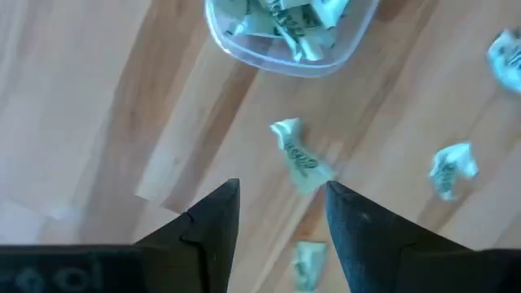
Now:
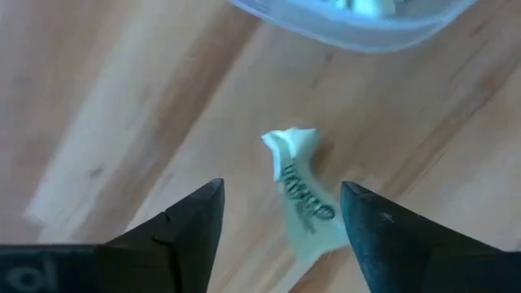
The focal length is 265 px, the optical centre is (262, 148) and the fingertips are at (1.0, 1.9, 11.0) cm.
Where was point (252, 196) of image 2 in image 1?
[269, 160]
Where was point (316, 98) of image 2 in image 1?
[296, 101]
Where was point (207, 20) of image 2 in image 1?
[230, 72]
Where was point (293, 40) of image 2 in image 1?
[277, 76]
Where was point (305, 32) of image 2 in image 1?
[283, 71]
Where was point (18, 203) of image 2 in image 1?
[130, 187]
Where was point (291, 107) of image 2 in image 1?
[283, 108]
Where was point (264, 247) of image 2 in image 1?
[282, 190]
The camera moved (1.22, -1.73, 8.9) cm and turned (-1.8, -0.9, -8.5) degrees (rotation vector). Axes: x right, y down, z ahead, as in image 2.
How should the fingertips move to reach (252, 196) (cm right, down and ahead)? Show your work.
Same point in image 1: (269, 160)
Lens distortion: small
With the camera's turn undone = (269, 160) rotated by (1.8, 0.9, 8.5) degrees = (272, 153)
Shift in y = 153 - 196 = -43 px
Pixels from centre = 153 - 148 = 5 px
Depth = (focal length · move down - pixels from centre · move ahead) / shift = (265 · (-1.73) - 5 · 8.9) / (-43) = (-458.45 - 44.5) / (-43) = -502.95 / (-43) = 11.7 cm
Right of the camera = (x - centre x) · depth / focal length = (252 - 262) · 11.7 / 265 = -0.4 cm
Down from the camera = (y - centre y) · depth / focal length = (196 - 148) · 11.7 / 265 = 2.1 cm
Offset = (right, down, depth) - fingertips = (-0.4, 2.1, 11.7) - (1.0, 1.9, 11.0) = (-1.4, 0.2, 0.7) cm
Would closing now pinch that exact spot? maybe
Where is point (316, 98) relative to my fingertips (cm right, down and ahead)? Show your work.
Same point in image 1: (296, 101)
Lens distortion: small
With the camera's turn undone = (296, 101) rotated by (1.8, 0.9, 8.5) degrees = (308, 98)
Shift in x = 308 - 316 = -8 px, too small to triangulate
Depth ≈ 11.3 cm
Right of the camera = (x - centre x) · depth / focal length = (316 - 262) · 11.3 / 265 = 2.3 cm
Down from the camera = (y - centre y) · depth / focal length = (98 - 148) · 11.3 / 265 = -2.1 cm
Offset = (right, down, depth) - fingertips = (2.3, -2.1, 11.3) - (1.0, 1.9, 11.0) = (1.3, -4.0, 0.3) cm
Would closing now pinch that exact spot? no
